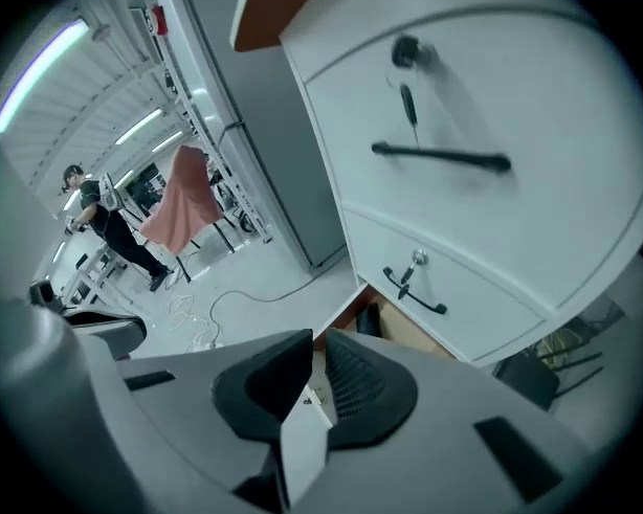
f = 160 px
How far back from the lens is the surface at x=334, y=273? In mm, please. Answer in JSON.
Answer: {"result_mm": 784}
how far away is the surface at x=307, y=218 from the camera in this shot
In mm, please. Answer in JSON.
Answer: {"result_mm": 641}
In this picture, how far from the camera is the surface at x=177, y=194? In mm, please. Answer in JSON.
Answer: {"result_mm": 816}
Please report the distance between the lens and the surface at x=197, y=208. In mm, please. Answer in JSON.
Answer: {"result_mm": 960}
